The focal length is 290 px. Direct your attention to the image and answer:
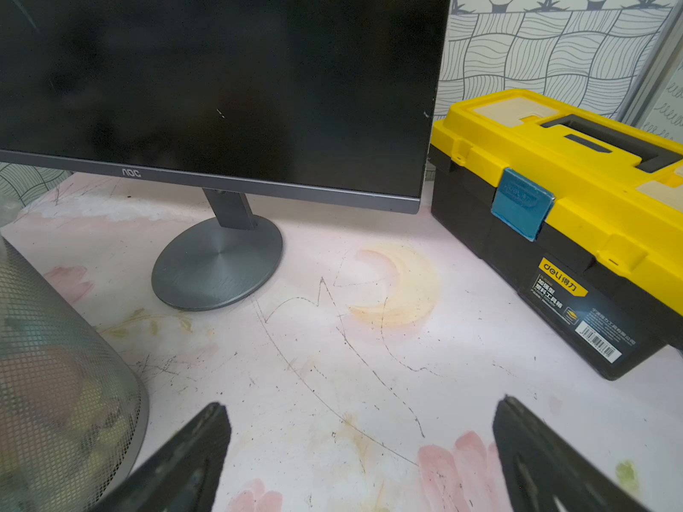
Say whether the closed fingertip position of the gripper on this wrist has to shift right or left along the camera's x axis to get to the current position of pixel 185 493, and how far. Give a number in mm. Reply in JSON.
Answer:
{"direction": "left", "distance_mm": 48}

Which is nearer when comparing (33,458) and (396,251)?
(33,458)

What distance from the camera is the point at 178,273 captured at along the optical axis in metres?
0.46

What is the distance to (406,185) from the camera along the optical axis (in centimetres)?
24.5

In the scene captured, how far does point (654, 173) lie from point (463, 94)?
1.064 ft

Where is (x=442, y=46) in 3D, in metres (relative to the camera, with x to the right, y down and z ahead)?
(0.065, -0.124, 0.176)

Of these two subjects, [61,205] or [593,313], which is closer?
[593,313]

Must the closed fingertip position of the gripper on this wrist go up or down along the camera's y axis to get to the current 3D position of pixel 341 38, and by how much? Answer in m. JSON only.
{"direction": "up", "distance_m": 0.185}

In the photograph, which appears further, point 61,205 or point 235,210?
point 61,205

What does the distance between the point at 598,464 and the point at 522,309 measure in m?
0.16

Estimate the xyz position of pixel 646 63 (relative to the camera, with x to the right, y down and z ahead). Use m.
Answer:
(0.497, -0.292, 0.431)

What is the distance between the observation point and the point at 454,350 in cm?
34.4

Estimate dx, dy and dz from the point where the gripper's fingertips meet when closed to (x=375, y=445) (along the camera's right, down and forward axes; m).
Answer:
(0.029, 0.127, 0.191)

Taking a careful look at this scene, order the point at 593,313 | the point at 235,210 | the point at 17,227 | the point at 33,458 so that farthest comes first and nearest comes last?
the point at 17,227 > the point at 235,210 > the point at 593,313 > the point at 33,458

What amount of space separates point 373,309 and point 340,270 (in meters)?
0.09

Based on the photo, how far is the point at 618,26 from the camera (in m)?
0.41

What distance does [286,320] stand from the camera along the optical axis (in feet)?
1.30

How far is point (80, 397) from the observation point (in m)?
0.25

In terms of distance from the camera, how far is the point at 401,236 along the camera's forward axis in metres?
0.49

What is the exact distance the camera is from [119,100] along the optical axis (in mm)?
274

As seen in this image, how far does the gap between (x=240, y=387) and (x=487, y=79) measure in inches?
22.83

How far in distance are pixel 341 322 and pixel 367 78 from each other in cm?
27.2

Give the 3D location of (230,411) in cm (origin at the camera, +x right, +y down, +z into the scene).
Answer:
(-11.9, 15.7, 32.1)

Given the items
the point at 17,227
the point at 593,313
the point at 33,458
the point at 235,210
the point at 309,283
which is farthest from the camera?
the point at 17,227

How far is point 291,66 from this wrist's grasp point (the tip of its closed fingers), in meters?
0.22

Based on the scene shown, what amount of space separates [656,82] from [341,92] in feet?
1.89

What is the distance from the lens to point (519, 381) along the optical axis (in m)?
0.31
